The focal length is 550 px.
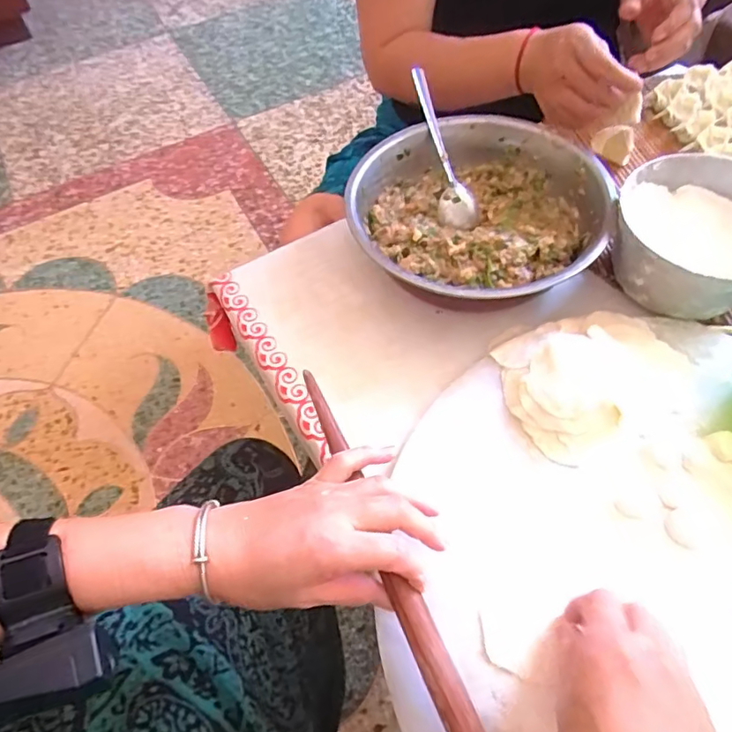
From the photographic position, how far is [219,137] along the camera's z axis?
1722mm

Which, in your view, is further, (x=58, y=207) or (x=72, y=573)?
(x=58, y=207)

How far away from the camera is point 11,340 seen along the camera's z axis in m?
1.331

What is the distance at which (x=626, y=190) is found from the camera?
1.656 feet

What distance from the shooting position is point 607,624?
0.975 feet

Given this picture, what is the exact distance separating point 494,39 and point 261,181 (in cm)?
109.7

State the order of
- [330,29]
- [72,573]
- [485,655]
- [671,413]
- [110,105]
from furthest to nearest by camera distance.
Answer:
[330,29], [110,105], [671,413], [485,655], [72,573]

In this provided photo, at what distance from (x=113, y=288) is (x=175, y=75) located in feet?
3.260

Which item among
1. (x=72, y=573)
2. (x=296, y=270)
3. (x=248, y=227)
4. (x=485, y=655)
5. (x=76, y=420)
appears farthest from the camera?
(x=248, y=227)

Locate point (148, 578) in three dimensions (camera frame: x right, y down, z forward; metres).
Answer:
(-0.124, 0.121, 0.314)

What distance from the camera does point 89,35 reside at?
209.7cm

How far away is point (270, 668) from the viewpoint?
18.32 inches

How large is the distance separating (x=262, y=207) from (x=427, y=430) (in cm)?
125.6

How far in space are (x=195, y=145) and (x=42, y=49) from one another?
3.124 ft

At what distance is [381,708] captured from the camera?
862mm

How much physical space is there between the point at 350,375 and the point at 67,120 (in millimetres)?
1813

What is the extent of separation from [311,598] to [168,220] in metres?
1.418

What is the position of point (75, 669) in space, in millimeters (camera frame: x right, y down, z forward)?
(-151, 157, 285)

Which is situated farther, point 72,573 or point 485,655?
point 485,655

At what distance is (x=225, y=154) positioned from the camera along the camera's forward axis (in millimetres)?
1676

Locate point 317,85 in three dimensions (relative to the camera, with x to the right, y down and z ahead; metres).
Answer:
(-0.166, -0.952, 1.870)

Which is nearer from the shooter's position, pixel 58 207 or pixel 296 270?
pixel 296 270

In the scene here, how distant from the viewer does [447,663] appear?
0.324 m
